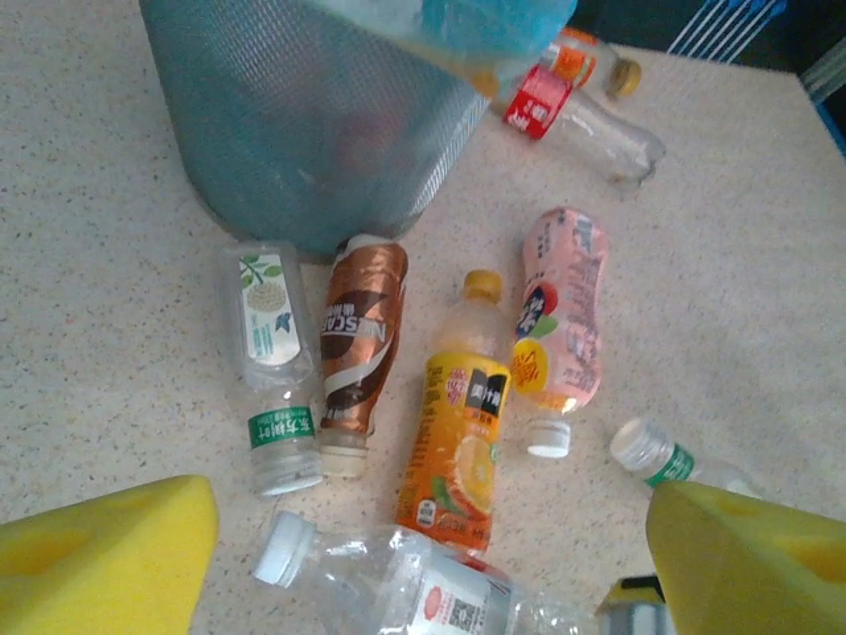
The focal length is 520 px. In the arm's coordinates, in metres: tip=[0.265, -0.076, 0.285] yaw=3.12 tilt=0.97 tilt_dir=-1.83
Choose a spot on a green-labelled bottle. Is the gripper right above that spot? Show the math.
Green-labelled bottle: pixel (271, 357)
Spot straight below the gripper: (312, 545)
Gap right in the image ≈ -0.030 m
Gap up in the image ≈ 0.106 m
Image right, in the arm's axes = (cos(yaw), sin(yaw)) = (cos(3.12), sin(3.12)) = (-1.000, 0.022)
Image up, in the arm's axes = (-sin(yaw), cos(yaw)) = (-0.022, -1.000)
Move = gap right × image right + gap up × image up = -0.030 × (-1.000, 0.022) + 0.106 × (-0.022, -1.000) = (0.028, -0.107) m
Target = tip + move = (0.265, -0.076) + (0.028, -0.107) = (0.293, -0.183) m
Distance to move = √(0.028² + (-0.107)²) = 0.111 m
Lined up (within 0.02 m)? 0.111 ≥ 0.02, so no
